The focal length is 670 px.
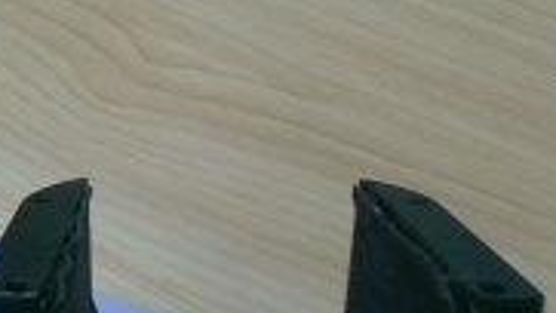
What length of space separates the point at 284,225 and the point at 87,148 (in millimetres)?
69

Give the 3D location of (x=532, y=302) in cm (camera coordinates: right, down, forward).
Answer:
(2.6, 1.5, 7.3)

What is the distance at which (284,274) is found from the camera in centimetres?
18.9

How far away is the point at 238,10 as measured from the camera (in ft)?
0.864

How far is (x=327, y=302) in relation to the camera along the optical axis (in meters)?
0.184

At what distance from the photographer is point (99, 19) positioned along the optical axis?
25.6 cm

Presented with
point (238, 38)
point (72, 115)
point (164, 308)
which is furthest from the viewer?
point (238, 38)

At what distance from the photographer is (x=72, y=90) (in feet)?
0.755

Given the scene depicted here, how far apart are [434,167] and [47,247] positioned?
160 millimetres

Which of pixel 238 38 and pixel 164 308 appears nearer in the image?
pixel 164 308

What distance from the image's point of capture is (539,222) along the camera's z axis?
208mm

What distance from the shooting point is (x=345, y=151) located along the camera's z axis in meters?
0.220

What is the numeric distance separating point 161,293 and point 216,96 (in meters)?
0.078

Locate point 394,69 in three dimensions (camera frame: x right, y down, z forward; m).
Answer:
(0.040, -0.030, 0.247)

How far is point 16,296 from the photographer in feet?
0.218

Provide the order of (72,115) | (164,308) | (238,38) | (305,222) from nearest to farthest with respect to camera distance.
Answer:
(164,308) → (305,222) → (72,115) → (238,38)

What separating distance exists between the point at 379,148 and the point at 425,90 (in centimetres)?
3.3

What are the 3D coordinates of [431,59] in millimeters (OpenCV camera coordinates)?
(53, -34, 251)

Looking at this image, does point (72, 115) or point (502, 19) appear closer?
point (72, 115)

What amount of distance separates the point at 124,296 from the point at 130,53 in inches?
3.98

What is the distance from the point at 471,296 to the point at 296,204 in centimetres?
13.2

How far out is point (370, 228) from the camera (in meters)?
0.096

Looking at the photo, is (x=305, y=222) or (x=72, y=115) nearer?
(x=305, y=222)
